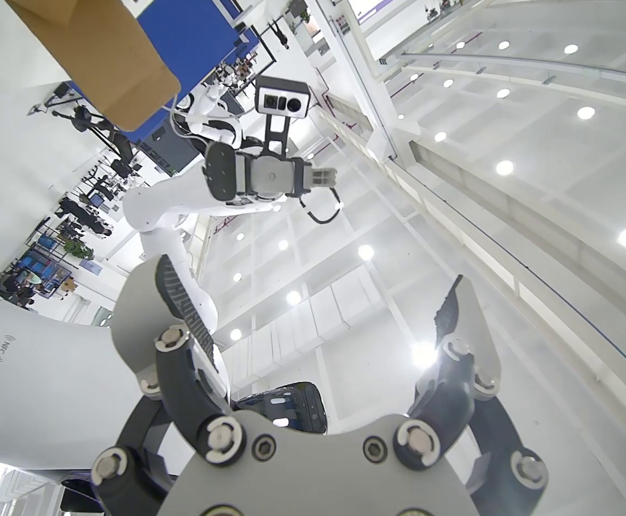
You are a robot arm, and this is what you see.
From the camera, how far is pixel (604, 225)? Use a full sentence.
The camera depth at pixel (604, 225) is 2.88 m.
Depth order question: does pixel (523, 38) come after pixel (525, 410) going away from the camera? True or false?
true
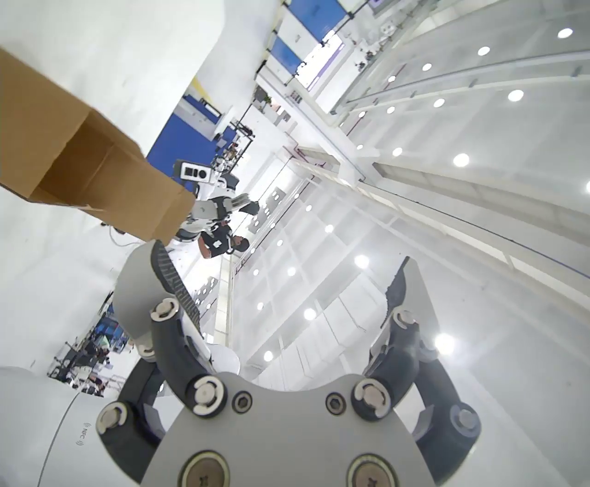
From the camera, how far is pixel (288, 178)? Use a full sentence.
The camera depth at pixel (288, 178) is 8.15 m.
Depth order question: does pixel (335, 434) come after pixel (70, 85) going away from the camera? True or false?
false
